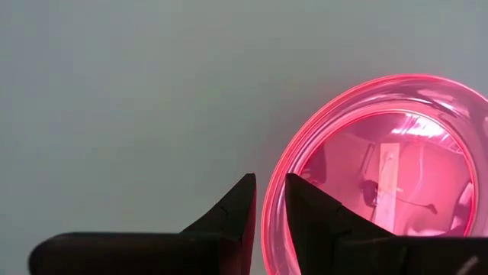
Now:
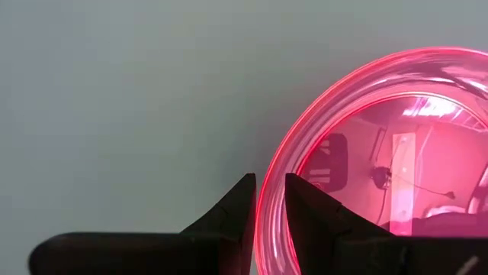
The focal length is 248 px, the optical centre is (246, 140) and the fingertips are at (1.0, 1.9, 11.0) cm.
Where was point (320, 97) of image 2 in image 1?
[320, 109]
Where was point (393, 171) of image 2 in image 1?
[381, 186]
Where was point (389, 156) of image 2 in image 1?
[377, 170]
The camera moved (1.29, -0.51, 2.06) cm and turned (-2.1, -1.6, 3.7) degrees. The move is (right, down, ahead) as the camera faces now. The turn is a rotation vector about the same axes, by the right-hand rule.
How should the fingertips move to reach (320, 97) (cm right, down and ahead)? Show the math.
Match in image 1: (320, 109)
Lens distortion: small
Without the rotation = (320, 109) rotated by (2.1, 1.6, -3.7) degrees = (326, 94)
Disparity in x = 326 - 320 = 6 px, too small to triangulate
Estimated depth ~ 11.7 cm
Right of the camera = (x - centre x) * depth / focal length = (320 - 246) * 11.7 / 248 = 3.5 cm
Down from the camera = (y - centre y) * depth / focal length = (97 - 140) * 11.7 / 248 = -2.0 cm
From the fingertips = (right, down, depth) - fingertips = (3.5, -2.0, 11.7) - (1.0, 1.9, 11.0) = (2.5, -3.9, 0.7) cm
Would the fingertips close on that exact spot? no
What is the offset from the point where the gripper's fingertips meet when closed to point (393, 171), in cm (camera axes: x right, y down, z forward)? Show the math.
Match in image 1: (381, 186)
Lens distortion: small
Without the rotation = (381, 186) rotated by (2.1, 1.6, -3.7) degrees = (392, 168)
Disparity in y = 168 - 171 = -3 px, too small to triangulate
Estimated depth ~ 13.6 cm
Right of the camera = (x - centre x) * depth / focal length = (393 - 246) * 13.6 / 248 = 8.1 cm
Down from the camera = (y - centre y) * depth / focal length = (171 - 140) * 13.6 / 248 = 1.7 cm
From the fingertips = (right, down, depth) - fingertips = (8.1, 1.7, 13.6) - (1.0, 1.9, 11.0) = (7.1, -0.2, 2.6) cm
Would the fingertips close on that exact spot? no
